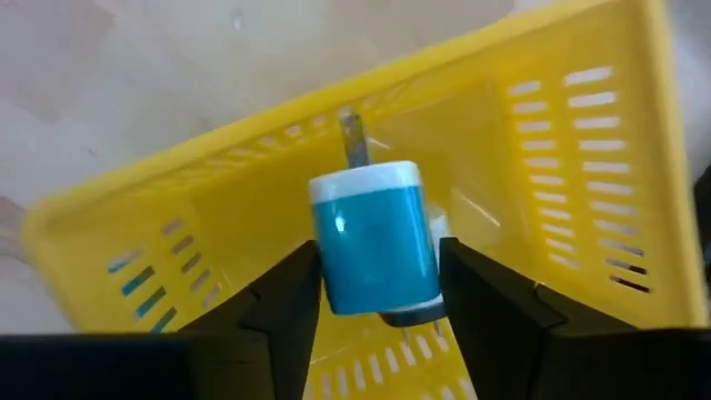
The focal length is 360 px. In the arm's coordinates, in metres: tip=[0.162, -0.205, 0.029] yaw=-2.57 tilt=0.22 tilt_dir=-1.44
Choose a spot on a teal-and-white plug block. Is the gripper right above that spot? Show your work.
Teal-and-white plug block: at (376, 236)
Spot straight below the gripper: (389, 258)
Offset right in the picture ≈ -0.006 m
Offset up in the picture ≈ 0.012 m
Picture right, in the arm's axes = (cos(yaw), sin(yaw)) = (cos(-2.57), sin(-2.57)) = (-0.841, -0.541)
Picture up, in the arm's axes = (-sin(yaw), cos(yaw)) = (0.541, -0.841)
Move = offset right × picture right + offset up × picture up = -0.006 × (-0.841, -0.541) + 0.012 × (0.541, -0.841) = (0.012, -0.007) m
Target = tip + move = (0.162, -0.205) + (0.012, -0.007) = (0.174, -0.212) m
Length of the move = √(0.012² + (-0.007)²) = 0.014 m
Lined up (within 0.02 m)? 0.014 < 0.02, so yes
